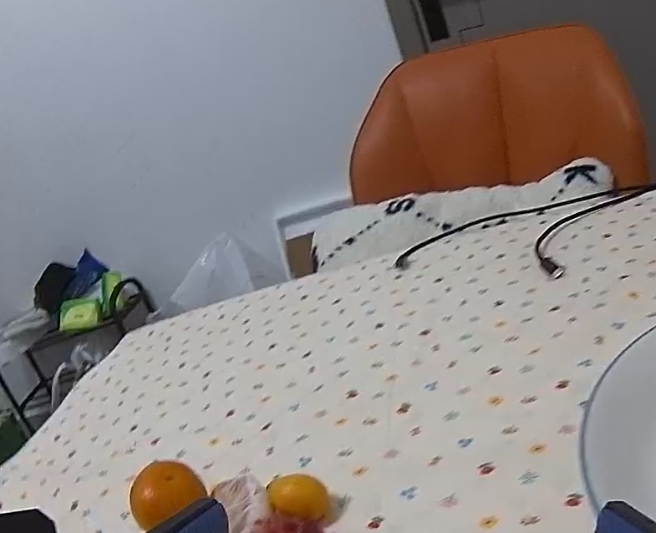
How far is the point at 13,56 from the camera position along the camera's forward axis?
1811 millimetres

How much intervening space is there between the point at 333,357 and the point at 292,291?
16.4 cm

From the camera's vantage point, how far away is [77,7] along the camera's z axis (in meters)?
1.732

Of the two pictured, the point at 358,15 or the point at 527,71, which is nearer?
the point at 527,71

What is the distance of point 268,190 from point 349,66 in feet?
1.438

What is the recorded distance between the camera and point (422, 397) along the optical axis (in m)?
0.342

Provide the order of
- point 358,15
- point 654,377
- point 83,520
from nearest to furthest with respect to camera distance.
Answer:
point 654,377 < point 83,520 < point 358,15

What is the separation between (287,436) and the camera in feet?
1.164

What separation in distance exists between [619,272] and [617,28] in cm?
143.8

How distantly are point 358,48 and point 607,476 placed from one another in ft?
5.369

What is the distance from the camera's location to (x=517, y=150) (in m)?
0.929

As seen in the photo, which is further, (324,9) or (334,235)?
(324,9)

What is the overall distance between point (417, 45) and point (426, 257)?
1.249 metres

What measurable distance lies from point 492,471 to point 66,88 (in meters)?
1.938

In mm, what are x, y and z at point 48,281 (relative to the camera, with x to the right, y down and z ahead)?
(-922, 22, 1908)

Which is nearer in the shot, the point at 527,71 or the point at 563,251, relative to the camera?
the point at 563,251

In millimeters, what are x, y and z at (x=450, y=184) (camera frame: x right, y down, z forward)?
(193, -134, 983)

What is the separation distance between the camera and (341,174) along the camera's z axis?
1.809m

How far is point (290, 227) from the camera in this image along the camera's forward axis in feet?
6.115

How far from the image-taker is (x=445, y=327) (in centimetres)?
41.0

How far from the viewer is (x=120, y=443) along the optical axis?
421 millimetres

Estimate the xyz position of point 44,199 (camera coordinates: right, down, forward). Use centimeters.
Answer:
(-97.0, -25.3, 197.5)

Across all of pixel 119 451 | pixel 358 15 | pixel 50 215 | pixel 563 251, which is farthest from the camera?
pixel 50 215
